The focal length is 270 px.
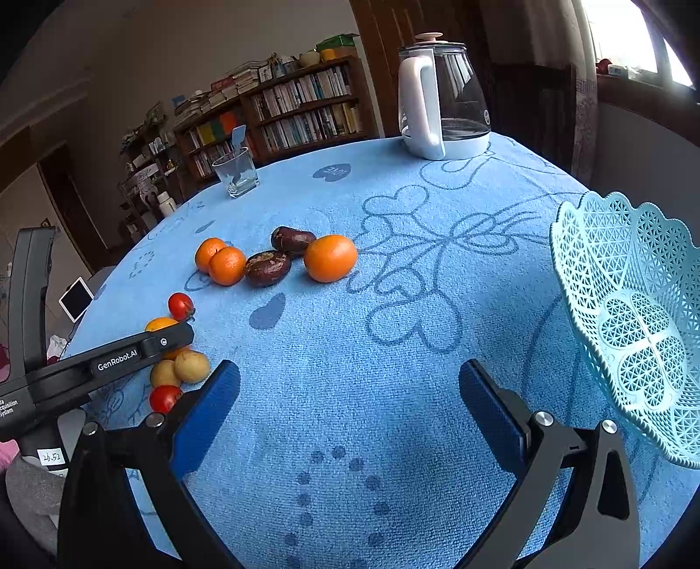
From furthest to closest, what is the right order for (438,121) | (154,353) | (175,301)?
(438,121) > (175,301) > (154,353)

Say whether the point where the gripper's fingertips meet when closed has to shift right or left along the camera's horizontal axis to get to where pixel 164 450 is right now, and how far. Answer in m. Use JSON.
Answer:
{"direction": "left", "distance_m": 0.052}

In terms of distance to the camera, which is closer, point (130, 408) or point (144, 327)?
point (130, 408)

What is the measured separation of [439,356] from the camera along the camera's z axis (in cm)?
14.5

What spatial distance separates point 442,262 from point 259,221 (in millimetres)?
232

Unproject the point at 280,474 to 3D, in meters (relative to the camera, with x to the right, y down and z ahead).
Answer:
(-0.035, 0.099, 0.113)

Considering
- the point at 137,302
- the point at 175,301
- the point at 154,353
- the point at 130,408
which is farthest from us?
the point at 137,302

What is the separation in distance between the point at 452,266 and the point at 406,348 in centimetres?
7.7

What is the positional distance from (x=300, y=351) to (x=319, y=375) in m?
0.023

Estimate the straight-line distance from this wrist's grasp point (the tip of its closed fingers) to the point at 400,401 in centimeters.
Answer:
3.7

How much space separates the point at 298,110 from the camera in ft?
4.846

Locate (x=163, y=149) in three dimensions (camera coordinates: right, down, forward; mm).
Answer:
(-1836, -1376, 1959)

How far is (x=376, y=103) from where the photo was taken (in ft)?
4.908

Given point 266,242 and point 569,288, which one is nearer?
point 569,288

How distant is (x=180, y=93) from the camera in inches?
61.75

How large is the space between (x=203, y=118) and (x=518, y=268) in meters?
2.328

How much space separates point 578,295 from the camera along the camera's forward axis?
0.125m

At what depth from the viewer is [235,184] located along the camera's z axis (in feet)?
1.428

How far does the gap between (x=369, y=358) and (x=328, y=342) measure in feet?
0.101

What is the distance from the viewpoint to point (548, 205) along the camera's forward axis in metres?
0.218

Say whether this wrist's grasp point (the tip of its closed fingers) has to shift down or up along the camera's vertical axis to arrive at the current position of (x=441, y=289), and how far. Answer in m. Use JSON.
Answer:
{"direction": "up", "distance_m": 0.034}

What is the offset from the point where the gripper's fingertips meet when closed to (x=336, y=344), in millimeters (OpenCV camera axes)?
(-8, 0, 40)

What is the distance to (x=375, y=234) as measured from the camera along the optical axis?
0.243m

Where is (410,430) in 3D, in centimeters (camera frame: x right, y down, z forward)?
(3.2, 7.2, 11.9)

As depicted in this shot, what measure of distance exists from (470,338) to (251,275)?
176mm

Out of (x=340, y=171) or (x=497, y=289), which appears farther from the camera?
(x=340, y=171)

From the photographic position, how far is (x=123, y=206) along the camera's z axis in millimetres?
2211
